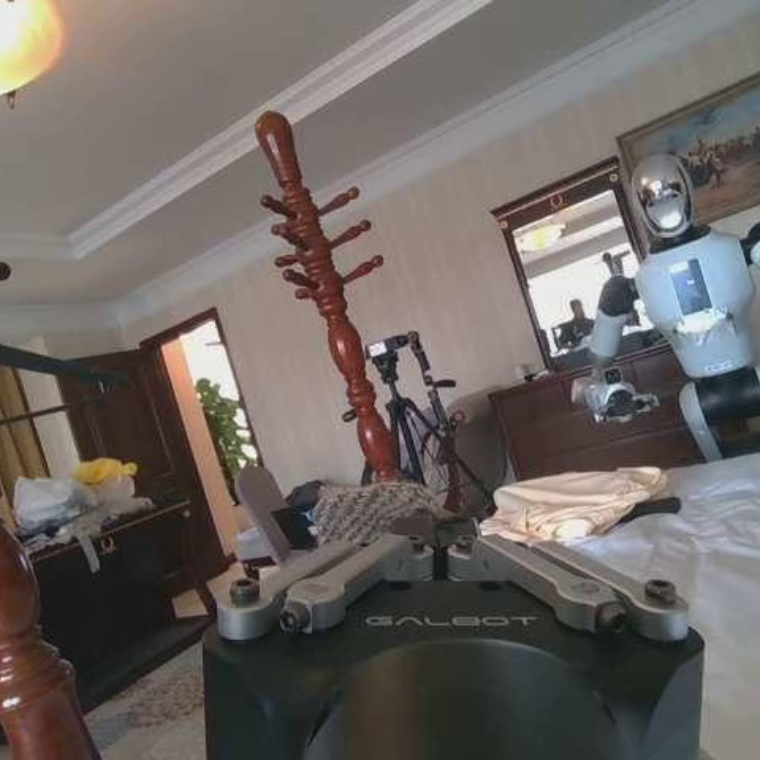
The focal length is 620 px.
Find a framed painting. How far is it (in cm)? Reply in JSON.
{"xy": [740, 141], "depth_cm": 306.1}
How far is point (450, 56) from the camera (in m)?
2.943
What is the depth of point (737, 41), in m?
3.026
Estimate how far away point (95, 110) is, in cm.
267.7
